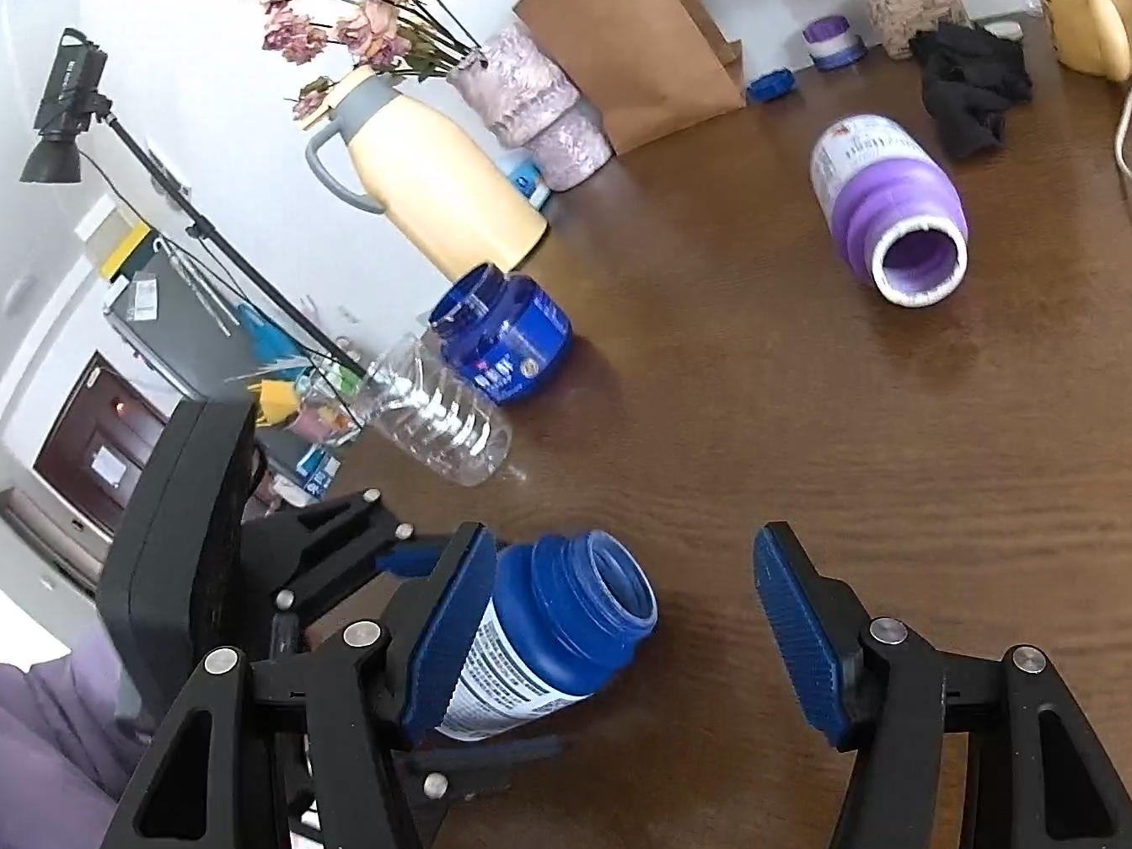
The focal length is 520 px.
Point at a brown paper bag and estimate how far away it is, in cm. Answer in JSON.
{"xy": [616, 13], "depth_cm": 47.1}
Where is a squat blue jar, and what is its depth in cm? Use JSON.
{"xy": [504, 334], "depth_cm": 32.6}
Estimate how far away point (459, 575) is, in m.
0.090
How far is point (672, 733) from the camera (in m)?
0.150
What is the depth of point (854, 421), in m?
0.190
